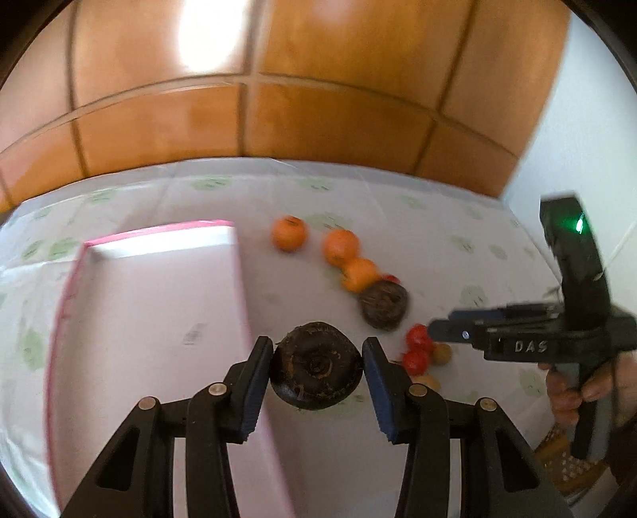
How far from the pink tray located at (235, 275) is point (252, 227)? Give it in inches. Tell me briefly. Close to 3.3 in.
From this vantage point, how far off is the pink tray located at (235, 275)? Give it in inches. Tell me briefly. 9.8 in.
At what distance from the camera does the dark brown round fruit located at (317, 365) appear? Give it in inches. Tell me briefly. Approximately 4.0 in.
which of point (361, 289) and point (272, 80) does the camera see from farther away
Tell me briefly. point (272, 80)
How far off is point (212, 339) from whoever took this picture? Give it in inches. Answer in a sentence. It's about 7.9 in away.
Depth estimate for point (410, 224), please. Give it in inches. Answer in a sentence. Point (410, 224) sits about 15.0 in away.
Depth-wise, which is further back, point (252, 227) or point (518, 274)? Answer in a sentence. Point (518, 274) is more distant.
